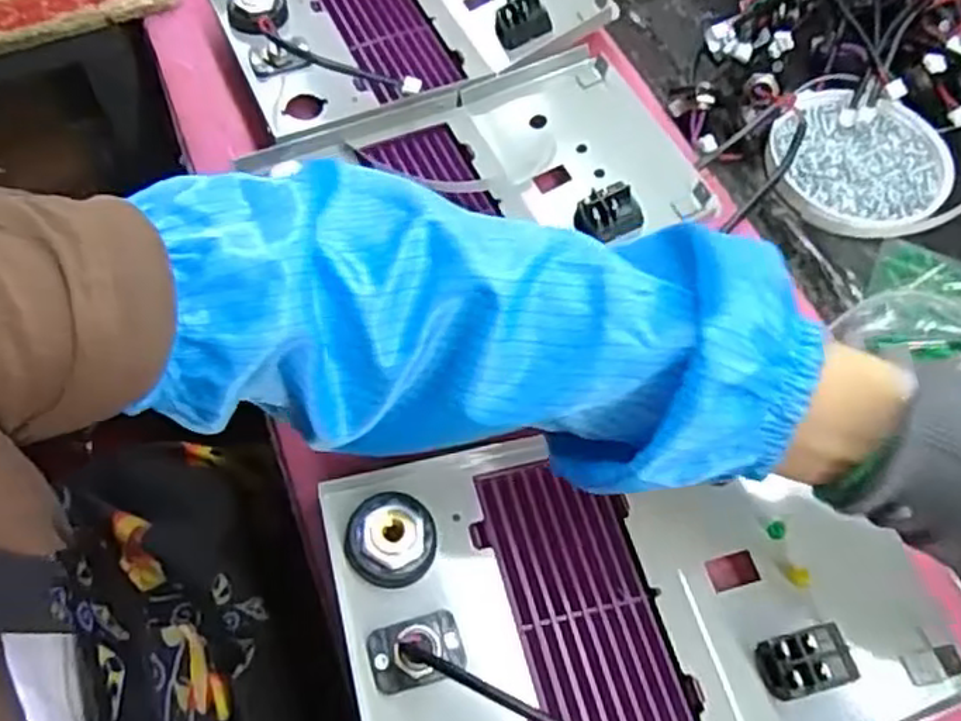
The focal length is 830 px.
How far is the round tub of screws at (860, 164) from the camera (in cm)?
47.4
